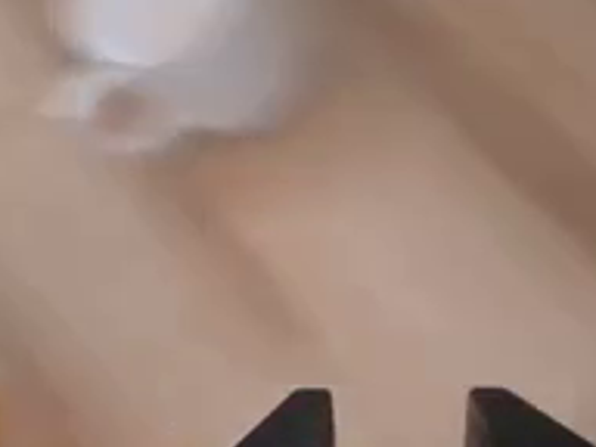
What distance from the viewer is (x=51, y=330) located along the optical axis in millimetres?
529

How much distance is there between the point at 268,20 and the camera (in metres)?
0.48

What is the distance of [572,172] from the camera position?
1.437 feet

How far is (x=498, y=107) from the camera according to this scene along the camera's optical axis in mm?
464

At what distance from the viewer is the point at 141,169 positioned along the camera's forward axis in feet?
1.77

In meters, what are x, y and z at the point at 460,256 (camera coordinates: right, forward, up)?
(0.073, 0.446, -0.015)

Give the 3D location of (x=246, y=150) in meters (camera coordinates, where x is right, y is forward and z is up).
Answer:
(-0.026, 0.515, 0.037)

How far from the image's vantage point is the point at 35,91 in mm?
592

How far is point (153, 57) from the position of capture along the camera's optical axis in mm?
440

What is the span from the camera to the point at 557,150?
1.457 feet

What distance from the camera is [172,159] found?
532mm

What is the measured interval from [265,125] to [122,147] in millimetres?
86

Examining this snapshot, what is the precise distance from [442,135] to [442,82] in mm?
28

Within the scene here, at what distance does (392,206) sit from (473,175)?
40mm

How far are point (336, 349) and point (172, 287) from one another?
0.320 ft

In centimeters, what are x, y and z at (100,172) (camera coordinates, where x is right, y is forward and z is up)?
(-10.7, 55.0, 2.7)

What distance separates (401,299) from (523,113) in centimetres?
10.1

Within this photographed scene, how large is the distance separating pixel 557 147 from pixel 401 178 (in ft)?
0.24
